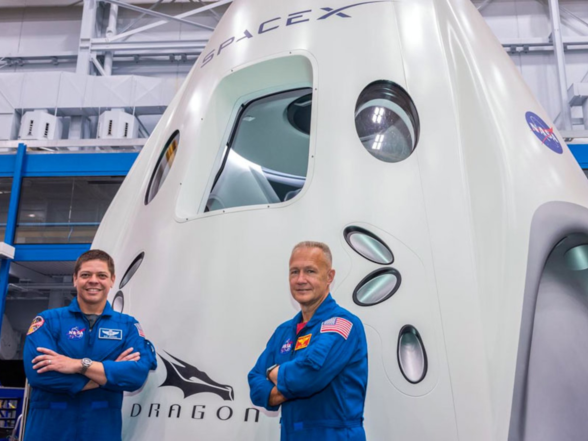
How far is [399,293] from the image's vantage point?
9.53ft

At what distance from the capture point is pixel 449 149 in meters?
3.23

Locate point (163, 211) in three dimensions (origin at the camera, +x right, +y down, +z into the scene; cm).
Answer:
(-76, -5, 362)

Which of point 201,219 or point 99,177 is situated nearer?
point 201,219

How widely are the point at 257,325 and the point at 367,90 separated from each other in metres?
1.45

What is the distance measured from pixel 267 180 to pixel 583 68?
48.6 feet

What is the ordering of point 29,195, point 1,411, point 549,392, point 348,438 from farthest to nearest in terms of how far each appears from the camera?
1. point 29,195
2. point 1,411
3. point 549,392
4. point 348,438

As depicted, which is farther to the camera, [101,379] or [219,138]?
[219,138]

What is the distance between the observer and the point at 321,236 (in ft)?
9.96

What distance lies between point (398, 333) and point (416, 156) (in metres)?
0.96

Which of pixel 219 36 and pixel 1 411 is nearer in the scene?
pixel 219 36

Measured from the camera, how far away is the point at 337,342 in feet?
7.74

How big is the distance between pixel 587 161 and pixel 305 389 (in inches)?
485

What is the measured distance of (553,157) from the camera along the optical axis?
3.47 meters

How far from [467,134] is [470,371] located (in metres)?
1.32

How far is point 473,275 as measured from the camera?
2.94m

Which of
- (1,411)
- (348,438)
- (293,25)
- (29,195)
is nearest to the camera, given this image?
(348,438)

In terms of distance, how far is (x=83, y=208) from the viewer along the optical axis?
1474 centimetres

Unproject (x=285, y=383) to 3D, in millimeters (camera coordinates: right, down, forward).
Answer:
(-32, 621, 2335)

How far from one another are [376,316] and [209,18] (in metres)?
16.5

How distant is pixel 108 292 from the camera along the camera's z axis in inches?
122

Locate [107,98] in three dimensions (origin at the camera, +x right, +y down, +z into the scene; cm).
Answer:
(-484, -319, 1610)

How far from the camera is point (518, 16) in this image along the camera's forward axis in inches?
652
